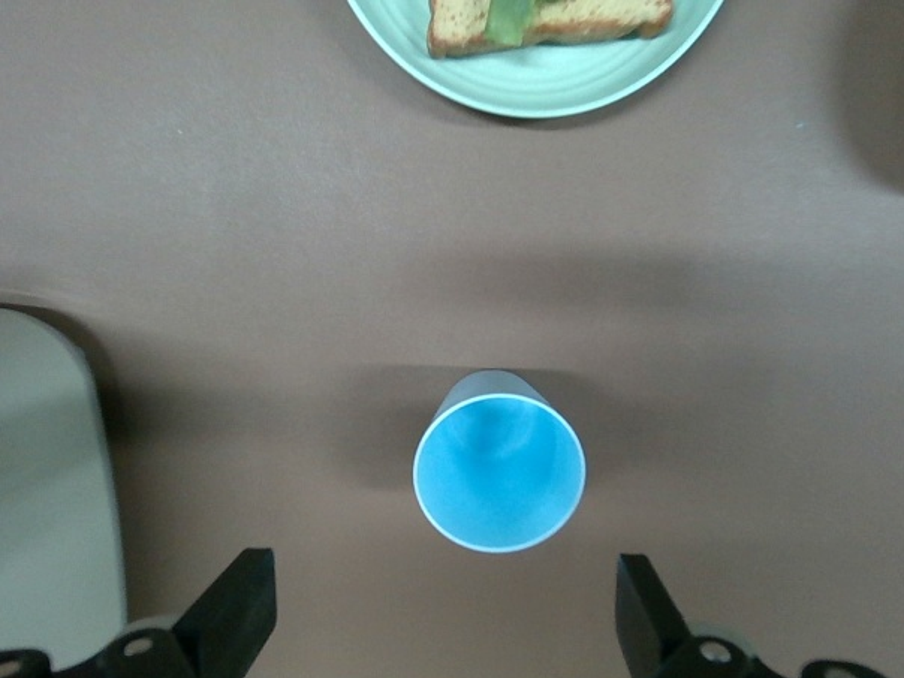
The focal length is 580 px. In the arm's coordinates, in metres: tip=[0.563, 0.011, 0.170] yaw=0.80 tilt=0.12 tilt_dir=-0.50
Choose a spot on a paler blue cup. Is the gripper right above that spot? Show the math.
Paler blue cup: pixel (500, 460)
Going straight down, the gripper lands at: (455, 411)
Gap right in the picture ~ 0.026 m
Gap up in the picture ~ -0.031 m
Picture right, in the arm's axes = (cos(yaw), sin(yaw)) = (cos(0.80), sin(0.80)) = (0.697, 0.717)
Picture up, in the arm's axes = (-sin(yaw), cos(yaw)) = (-0.717, 0.697)
Move = gap right * picture right + gap up * picture up = 0.026 * (0.697, 0.717) + (-0.031) * (-0.717, 0.697) = (0.040, -0.003) m
Goal = tip + move = (0.563, 0.011) + (0.040, -0.003) = (0.603, 0.008) m
Length of the move = sqrt(0.040**2 + (-0.003)**2) = 0.040 m
Lined up (within 0.02 m)? 0.040 >= 0.02, so no
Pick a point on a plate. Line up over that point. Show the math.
Plate: pixel (544, 81)
Going straight down, the gripper lands at: (455, 411)
Gap right in the picture ~ 0.050 m
Gap up in the picture ~ 0.174 m
Picture right, in the arm's axes = (cos(yaw), sin(yaw)) = (cos(0.80), sin(0.80)) = (0.697, 0.717)
Picture up, in the arm's axes = (-sin(yaw), cos(yaw)) = (-0.717, 0.697)
Move = gap right * picture right + gap up * picture up = 0.050 * (0.697, 0.717) + 0.174 * (-0.717, 0.697) = (-0.090, 0.157) m
Goal = tip + move = (0.563, 0.011) + (-0.090, 0.157) = (0.473, 0.168) m
Length of the move = sqrt((-0.090)**2 + 0.157**2) = 0.181 m
Lined up already (within 0.02 m)? 0.181 >= 0.02, so no
